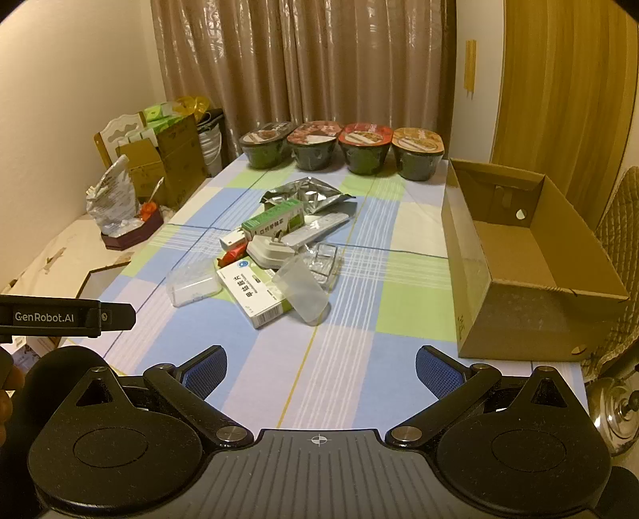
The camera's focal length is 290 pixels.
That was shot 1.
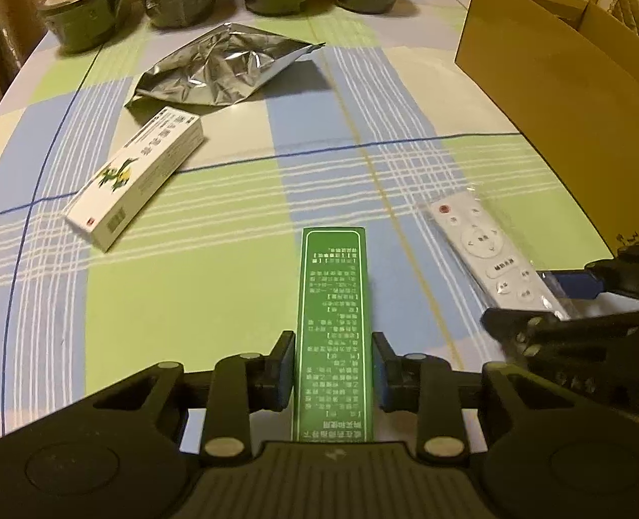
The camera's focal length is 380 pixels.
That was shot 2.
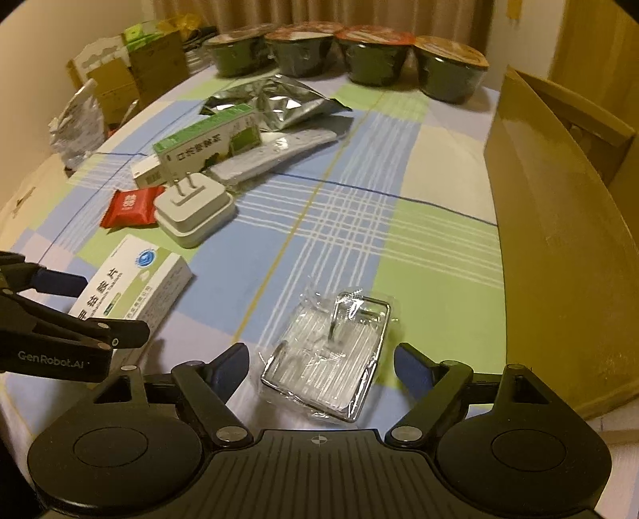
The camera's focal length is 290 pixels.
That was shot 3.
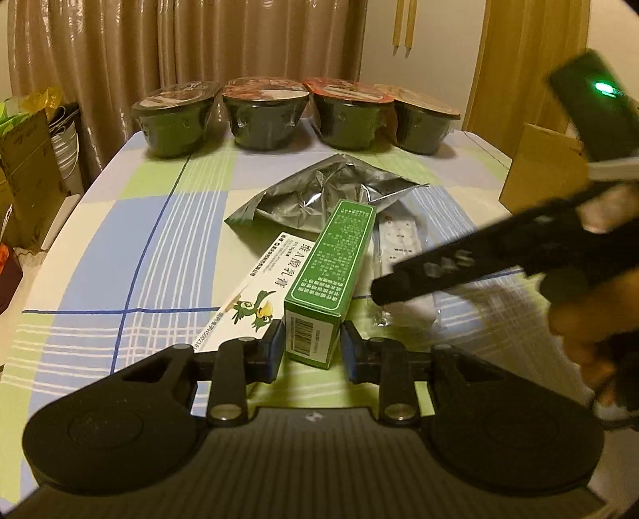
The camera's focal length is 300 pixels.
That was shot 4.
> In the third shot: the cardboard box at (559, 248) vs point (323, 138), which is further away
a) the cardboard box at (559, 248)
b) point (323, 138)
b) point (323, 138)
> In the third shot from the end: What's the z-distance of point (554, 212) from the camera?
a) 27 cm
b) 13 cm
a) 27 cm
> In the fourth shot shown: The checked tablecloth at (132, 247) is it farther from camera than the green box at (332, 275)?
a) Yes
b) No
a) Yes
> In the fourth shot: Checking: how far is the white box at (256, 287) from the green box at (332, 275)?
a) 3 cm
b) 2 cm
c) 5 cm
c) 5 cm
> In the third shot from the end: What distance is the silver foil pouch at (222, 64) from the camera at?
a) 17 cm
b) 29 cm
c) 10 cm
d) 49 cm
b) 29 cm
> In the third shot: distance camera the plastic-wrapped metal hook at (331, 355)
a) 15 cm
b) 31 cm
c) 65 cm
a) 15 cm
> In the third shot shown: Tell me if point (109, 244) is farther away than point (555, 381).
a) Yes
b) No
a) Yes
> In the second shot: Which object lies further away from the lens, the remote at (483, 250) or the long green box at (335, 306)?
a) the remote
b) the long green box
a) the remote
